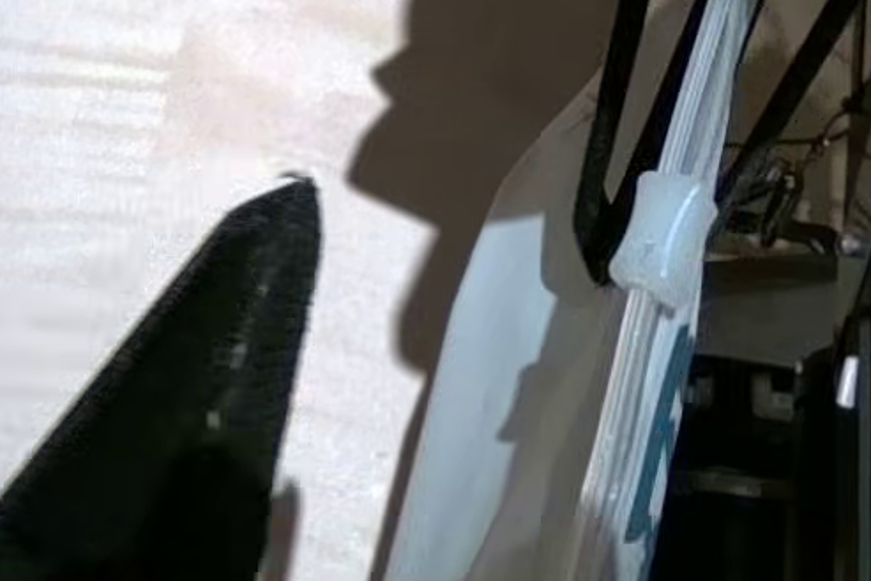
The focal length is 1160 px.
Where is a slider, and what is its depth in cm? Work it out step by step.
Location: (659, 230)
Edge pixels: (648, 295), (688, 176)
Span in the image = √((688 − 648)² + (295 − 176)²) = 126 px
Actual span ≈ 1.2 cm
Depth = focal length × actual span / span in the image = 1160 × 1.2 / 126 = 11.0 cm
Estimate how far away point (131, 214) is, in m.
0.29
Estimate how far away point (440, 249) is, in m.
0.31
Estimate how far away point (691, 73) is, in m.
0.12
